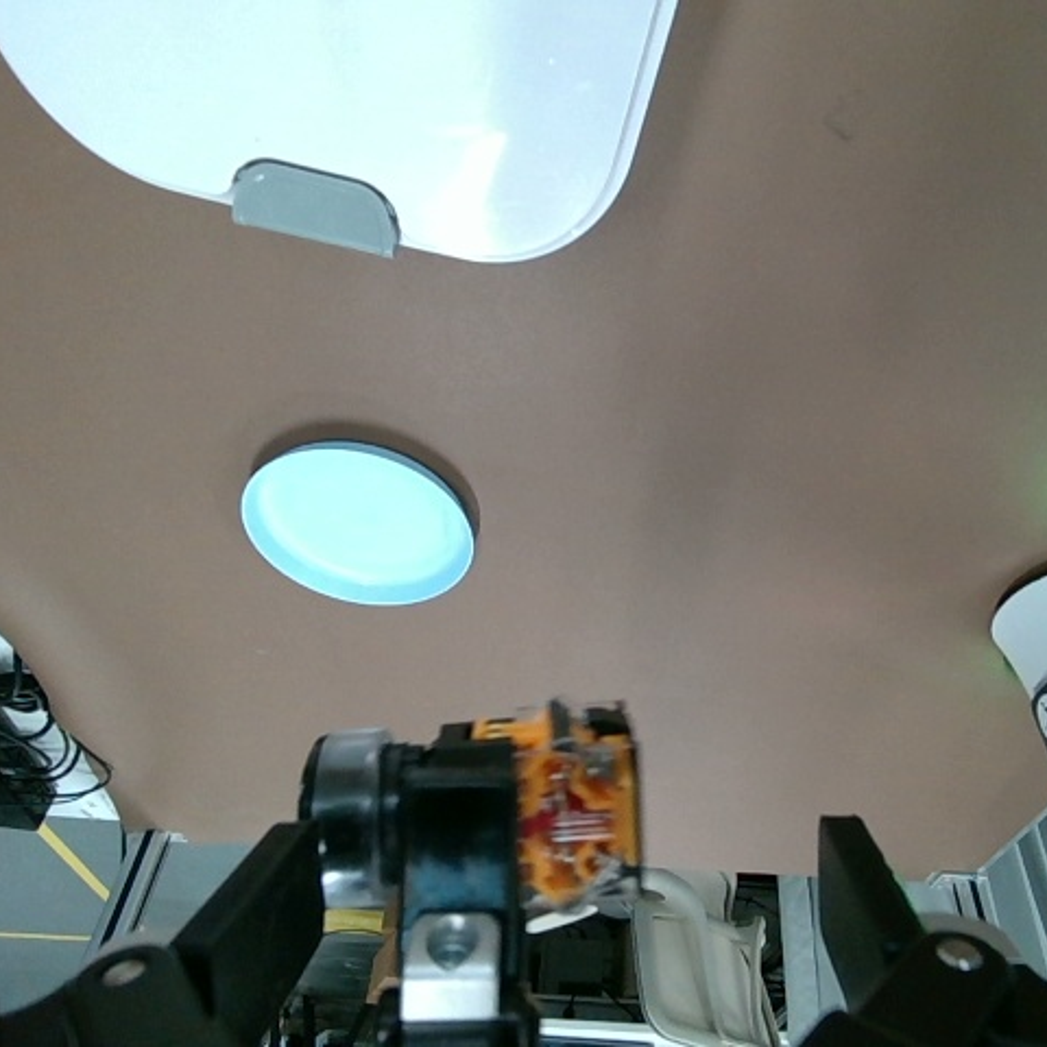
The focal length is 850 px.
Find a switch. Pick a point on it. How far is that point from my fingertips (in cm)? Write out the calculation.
Where the fingertips would meet: pixel (570, 834), depth ≈ 16.4 cm
Switch: pixel (561, 816), depth ≈ 18.9 cm
Ahead = object depth - fingertip depth = 18.9 - 16.4 = 2.5 cm
Right of the fingertips ≈ -0.4 cm
Down from the fingertips ≈ 0.5 cm
Total distance = sqrt(ahead^2 + right^2 + down^2) = sqrt(2.5^2 + (-0.4)^2 + 0.5^2) = 2.6 cm
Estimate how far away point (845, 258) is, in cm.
52.0
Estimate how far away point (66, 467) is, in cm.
66.2
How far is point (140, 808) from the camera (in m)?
1.115
